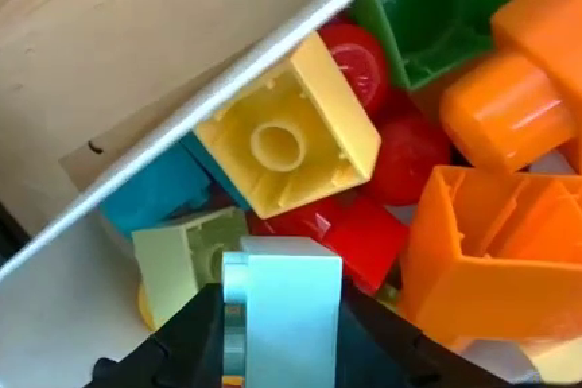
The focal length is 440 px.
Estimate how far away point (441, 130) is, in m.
0.125
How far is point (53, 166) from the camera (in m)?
0.163
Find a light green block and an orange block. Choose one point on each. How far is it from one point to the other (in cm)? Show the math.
Light green block: at (179, 249), depth ~ 11.6 cm
Orange block: at (527, 264), depth ~ 9.7 cm
Gap in the image plane ~ 8.0 cm
Depth gap = 11.6 - 9.7 = 1.9 cm
Straight-line distance = sqrt(gap in the image plane**2 + depth gap**2) = sqrt(8.0**2 + 1.9**2) = 8.2 cm
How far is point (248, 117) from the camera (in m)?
0.102
